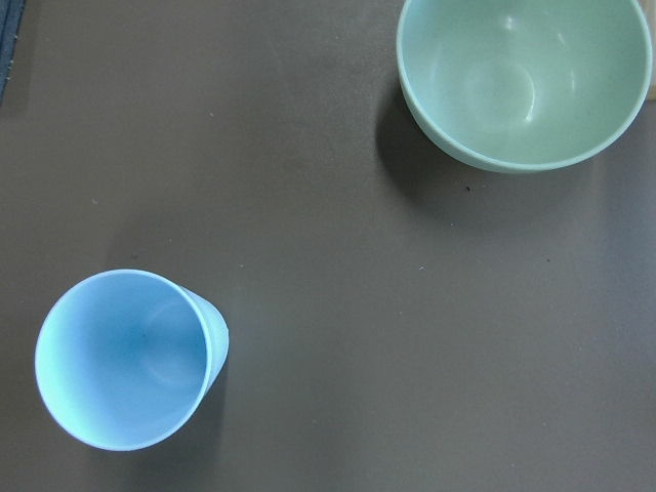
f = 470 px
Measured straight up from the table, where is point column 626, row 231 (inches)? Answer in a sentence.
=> Its height is 0 inches.
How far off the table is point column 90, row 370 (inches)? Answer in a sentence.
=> Its height is 2 inches.
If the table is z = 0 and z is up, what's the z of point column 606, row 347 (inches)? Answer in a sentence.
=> Its height is 0 inches.
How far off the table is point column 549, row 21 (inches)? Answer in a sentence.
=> Its height is 1 inch.
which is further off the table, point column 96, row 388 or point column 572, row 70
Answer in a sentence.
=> It's point column 96, row 388.
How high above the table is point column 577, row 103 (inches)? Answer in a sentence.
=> It's 1 inch up.
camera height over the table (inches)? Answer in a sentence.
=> It's 11 inches up.
